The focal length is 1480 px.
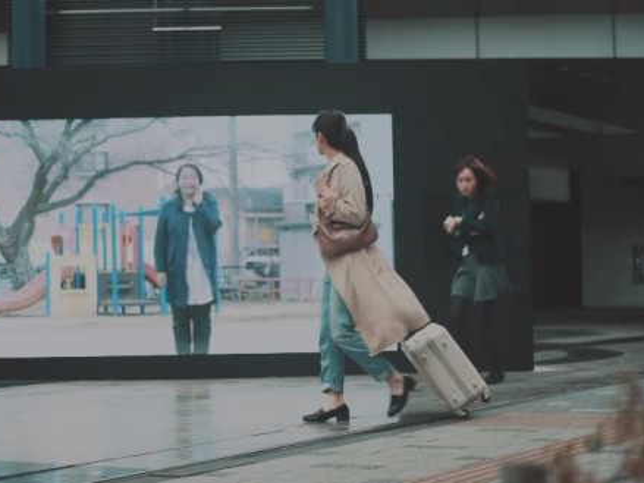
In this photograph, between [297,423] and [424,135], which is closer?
[297,423]

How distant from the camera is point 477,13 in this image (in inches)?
781

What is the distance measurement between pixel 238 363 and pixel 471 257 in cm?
249

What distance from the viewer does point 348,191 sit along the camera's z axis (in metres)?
8.84

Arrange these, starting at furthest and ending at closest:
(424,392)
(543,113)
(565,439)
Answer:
(543,113) → (424,392) → (565,439)

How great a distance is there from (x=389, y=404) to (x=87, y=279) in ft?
13.5

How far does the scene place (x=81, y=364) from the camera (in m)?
12.9

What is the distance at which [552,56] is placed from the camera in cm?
2010

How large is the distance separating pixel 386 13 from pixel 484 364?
25.3ft

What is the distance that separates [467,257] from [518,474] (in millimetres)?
8845

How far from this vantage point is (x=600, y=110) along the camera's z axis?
29.0 meters

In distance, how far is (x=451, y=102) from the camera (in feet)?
43.1

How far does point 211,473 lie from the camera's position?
6840mm

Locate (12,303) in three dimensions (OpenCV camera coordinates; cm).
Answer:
(-271, 54, 1287)

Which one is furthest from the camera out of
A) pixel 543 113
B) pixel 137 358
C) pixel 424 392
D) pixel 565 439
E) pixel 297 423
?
pixel 543 113

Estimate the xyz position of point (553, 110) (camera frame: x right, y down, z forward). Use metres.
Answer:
(4.49, -2.53, 28.75)

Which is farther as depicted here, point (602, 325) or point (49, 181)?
point (602, 325)

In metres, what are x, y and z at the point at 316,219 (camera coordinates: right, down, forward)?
(-0.04, -0.13, 9.02)

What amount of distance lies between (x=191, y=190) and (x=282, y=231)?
867 millimetres

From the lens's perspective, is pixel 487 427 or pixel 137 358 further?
pixel 137 358

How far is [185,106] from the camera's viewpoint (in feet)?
42.6

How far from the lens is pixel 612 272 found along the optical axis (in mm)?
37095

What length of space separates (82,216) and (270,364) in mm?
2096
